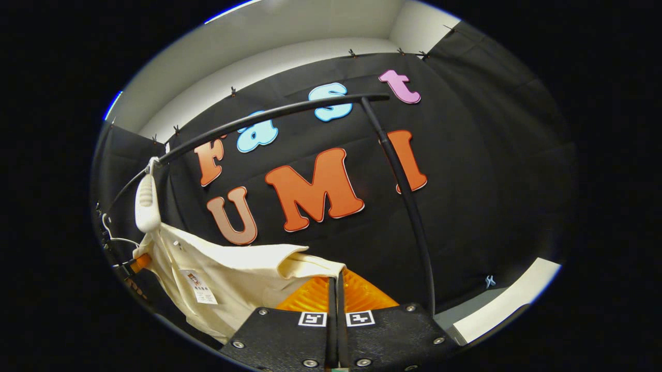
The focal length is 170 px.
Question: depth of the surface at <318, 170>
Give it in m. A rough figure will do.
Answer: Somewhere near 0.74 metres.

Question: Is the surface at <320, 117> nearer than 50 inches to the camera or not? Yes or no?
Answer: Yes

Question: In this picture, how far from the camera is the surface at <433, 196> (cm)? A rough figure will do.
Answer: I'd say 74 centimetres.

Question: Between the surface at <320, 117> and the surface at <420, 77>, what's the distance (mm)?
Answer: Best guess: 867 millimetres.

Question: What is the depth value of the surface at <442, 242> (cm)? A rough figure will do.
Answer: That's 72 centimetres.

